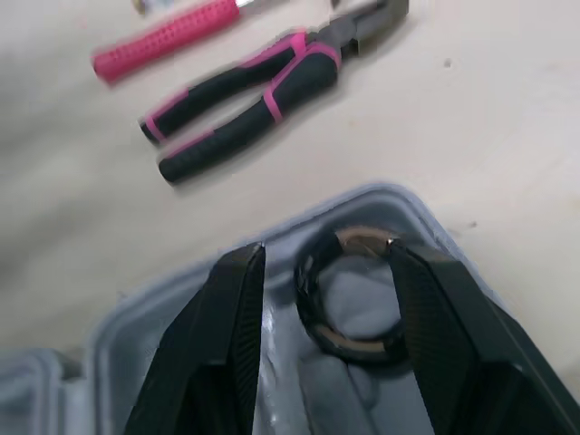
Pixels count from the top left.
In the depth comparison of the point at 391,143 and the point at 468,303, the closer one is the point at 468,303.
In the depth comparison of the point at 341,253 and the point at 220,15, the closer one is the point at 341,253.
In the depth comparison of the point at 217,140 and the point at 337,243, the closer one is the point at 337,243.
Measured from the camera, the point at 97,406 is 11.2 cm away.
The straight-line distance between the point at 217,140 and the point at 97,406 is 11.4 cm.
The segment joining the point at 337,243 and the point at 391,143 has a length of 6.4 cm.
